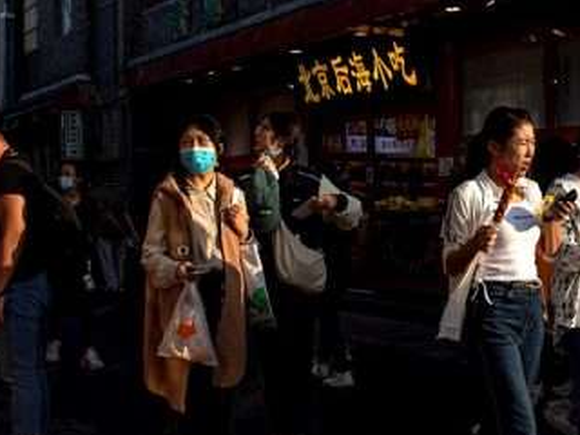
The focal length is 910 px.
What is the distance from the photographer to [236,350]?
4649 millimetres

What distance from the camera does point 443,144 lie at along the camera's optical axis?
481 inches

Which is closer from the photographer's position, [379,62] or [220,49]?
[379,62]

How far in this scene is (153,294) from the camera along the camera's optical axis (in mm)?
4741

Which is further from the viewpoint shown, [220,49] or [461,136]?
[220,49]

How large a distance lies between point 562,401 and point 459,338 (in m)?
2.53

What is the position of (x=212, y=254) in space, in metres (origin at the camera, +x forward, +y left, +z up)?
(4.65, 0.38, -0.19)

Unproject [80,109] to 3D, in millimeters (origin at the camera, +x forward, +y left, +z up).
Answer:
(20671, 4537, 2367)

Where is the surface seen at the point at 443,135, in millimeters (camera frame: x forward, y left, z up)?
(12228, -2081, 1121)

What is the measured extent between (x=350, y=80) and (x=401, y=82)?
1086 mm

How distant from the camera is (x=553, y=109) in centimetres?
1069

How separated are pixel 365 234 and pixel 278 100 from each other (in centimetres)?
390

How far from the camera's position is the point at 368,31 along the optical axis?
12423 millimetres

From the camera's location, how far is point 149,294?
472cm

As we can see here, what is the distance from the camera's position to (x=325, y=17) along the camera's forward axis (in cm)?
1297

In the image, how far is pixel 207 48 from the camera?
53.0 feet

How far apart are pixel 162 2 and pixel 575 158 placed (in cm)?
1439

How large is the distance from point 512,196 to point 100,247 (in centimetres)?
1174

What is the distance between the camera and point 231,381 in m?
4.61

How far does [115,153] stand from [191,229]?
15534 mm
